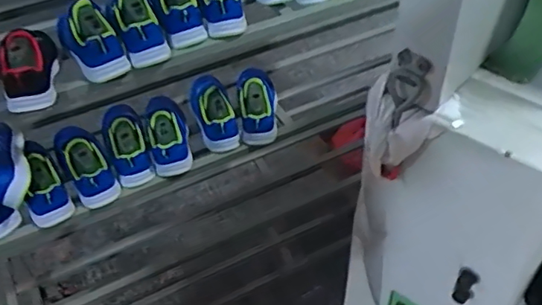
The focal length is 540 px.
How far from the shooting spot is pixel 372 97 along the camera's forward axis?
391 millimetres

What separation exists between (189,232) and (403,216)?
1095 mm

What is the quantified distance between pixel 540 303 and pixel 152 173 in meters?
0.643

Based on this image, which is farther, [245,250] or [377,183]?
[245,250]

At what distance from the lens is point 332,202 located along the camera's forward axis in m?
1.359

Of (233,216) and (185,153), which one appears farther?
(233,216)

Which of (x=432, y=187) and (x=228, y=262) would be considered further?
(x=228, y=262)

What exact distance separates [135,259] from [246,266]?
33.0 cm

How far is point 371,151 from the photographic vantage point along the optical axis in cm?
40.4

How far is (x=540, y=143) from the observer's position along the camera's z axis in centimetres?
34.8

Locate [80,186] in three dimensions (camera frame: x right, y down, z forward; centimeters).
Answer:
(-30.4, 5.4, 85.4)

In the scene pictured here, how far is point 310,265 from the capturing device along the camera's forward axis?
1339 millimetres

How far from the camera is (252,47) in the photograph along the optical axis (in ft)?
3.882

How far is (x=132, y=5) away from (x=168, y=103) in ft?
0.981

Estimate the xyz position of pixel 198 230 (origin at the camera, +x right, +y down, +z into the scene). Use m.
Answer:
(-0.197, 0.211, 1.456)

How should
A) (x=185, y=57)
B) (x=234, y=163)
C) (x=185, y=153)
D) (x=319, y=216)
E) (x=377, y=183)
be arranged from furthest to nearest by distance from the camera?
(x=319, y=216), (x=234, y=163), (x=185, y=153), (x=185, y=57), (x=377, y=183)

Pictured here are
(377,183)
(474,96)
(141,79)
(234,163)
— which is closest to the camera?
(474,96)

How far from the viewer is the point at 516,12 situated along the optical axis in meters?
0.407

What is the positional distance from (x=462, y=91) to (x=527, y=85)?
0.048 meters

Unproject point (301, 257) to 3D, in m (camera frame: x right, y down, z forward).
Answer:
(0.078, 0.263, 1.352)

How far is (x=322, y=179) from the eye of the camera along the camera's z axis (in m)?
1.466

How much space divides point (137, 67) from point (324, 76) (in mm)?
514

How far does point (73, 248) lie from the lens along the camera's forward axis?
1563mm
